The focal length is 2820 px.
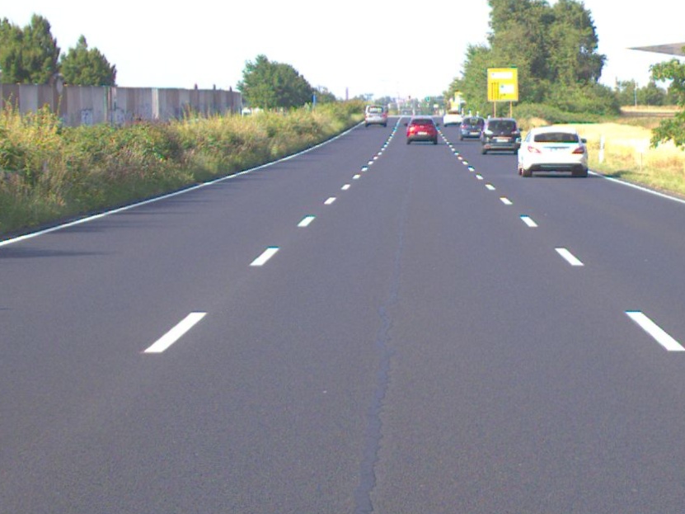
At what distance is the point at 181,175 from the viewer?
64.9 meters

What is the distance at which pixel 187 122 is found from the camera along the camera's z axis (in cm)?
7552

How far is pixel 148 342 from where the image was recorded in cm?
1966

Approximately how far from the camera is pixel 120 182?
172 ft
